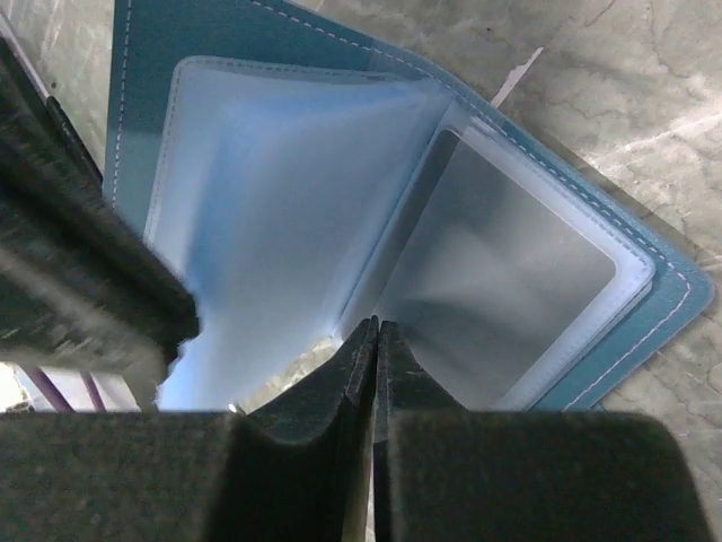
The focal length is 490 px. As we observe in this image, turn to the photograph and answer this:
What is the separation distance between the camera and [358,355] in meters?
0.110

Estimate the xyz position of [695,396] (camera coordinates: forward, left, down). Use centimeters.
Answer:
(10.2, -7.4, 2.8)

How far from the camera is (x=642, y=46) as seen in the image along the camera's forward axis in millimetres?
93

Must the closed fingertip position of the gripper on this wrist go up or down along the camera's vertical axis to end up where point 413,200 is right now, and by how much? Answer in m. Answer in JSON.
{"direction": "up", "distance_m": 0.037}

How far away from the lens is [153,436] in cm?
3.3

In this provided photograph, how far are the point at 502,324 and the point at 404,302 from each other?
31mm

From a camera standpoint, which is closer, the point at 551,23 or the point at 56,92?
the point at 551,23

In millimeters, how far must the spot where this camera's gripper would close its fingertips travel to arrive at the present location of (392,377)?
54

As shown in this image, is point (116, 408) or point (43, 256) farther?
point (116, 408)

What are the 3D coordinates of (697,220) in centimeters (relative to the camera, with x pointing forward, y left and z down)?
(9.4, -6.8, -1.0)

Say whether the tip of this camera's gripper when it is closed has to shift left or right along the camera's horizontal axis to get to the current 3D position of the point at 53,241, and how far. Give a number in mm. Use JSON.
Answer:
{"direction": "left", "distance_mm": 52}

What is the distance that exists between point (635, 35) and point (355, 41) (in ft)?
0.205

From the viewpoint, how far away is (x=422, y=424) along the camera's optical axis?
33 millimetres

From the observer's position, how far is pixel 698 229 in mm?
94

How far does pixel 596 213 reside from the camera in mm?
102

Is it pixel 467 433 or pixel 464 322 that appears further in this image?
pixel 464 322

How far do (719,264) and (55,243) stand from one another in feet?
0.390

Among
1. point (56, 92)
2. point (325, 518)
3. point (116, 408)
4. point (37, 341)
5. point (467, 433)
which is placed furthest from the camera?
point (116, 408)

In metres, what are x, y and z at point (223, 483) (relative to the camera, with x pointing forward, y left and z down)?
(0.032, 0.009, 0.014)

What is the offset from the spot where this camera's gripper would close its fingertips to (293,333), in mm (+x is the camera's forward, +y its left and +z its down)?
(5, 26, 1)

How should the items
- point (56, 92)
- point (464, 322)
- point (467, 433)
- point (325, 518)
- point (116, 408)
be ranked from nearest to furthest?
point (467, 433) < point (325, 518) < point (464, 322) < point (56, 92) < point (116, 408)

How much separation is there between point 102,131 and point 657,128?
0.957 feet

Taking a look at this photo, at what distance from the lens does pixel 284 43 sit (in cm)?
12.0

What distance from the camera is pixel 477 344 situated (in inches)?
5.09

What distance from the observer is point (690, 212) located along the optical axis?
0.094 metres

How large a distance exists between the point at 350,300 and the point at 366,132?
0.201 feet

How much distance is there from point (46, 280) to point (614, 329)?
0.354ft
